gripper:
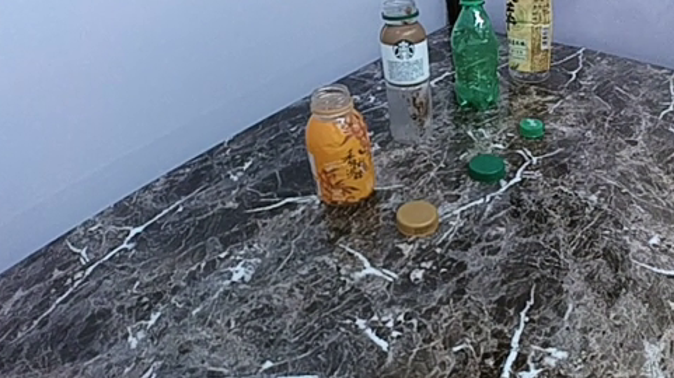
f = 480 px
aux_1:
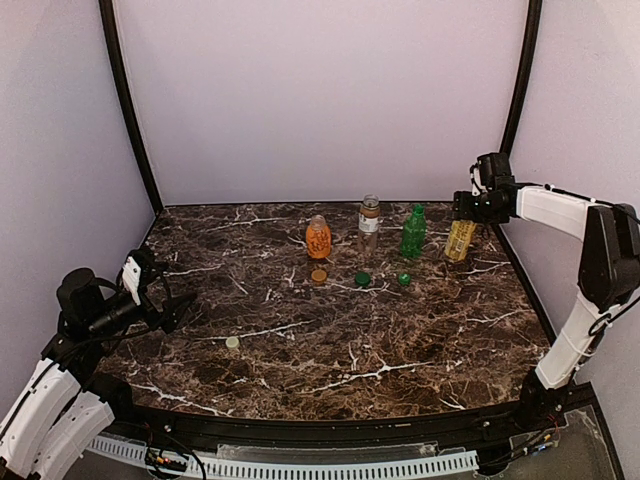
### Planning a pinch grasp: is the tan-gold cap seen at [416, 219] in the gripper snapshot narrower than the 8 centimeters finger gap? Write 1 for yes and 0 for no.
1

